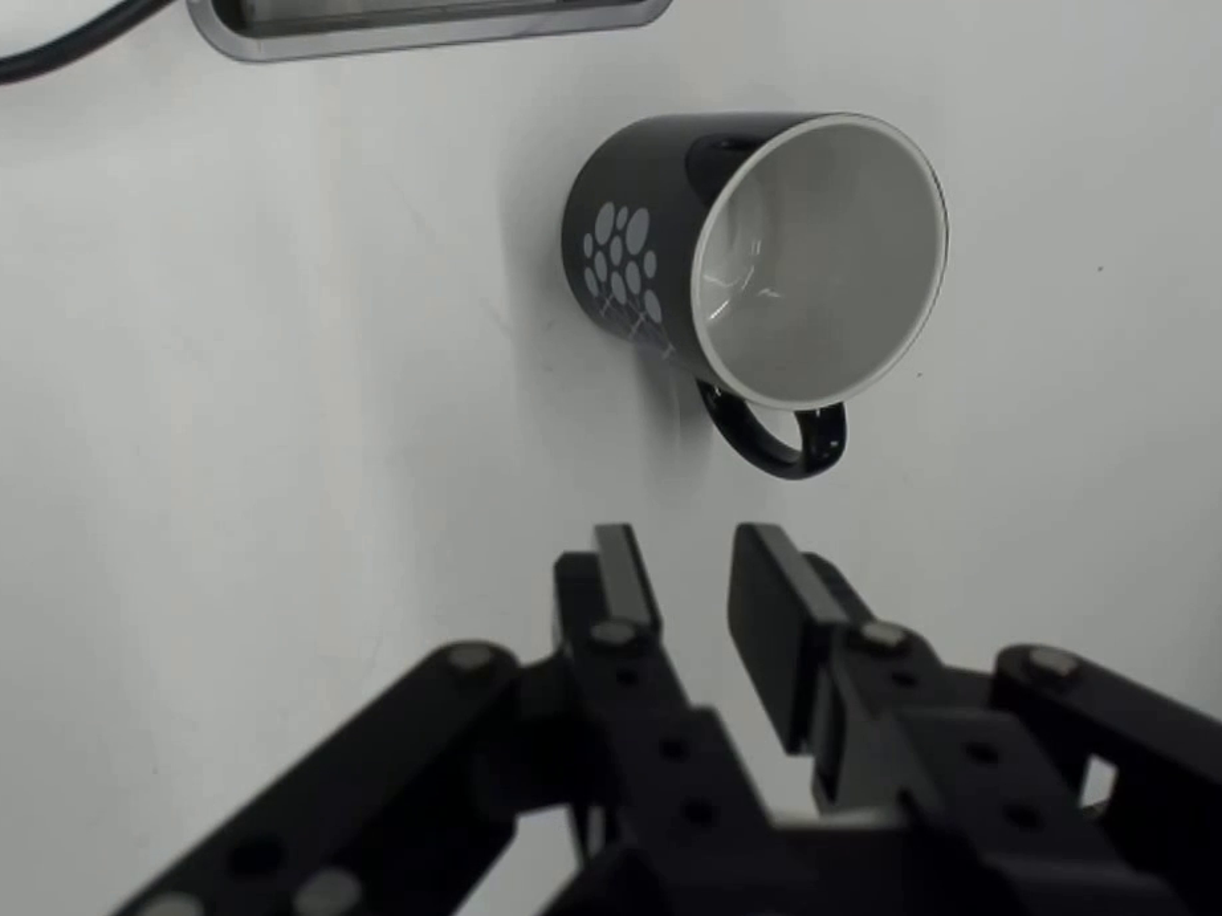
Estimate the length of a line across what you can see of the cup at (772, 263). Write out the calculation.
Actual span ≈ 12.1 cm
Opposite edges: (595, 151), (907, 349)
Apparent span = √((907 − 595)² + (349 − 151)²) = 370 px
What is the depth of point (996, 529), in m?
0.455
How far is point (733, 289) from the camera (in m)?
0.370
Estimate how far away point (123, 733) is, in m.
0.359
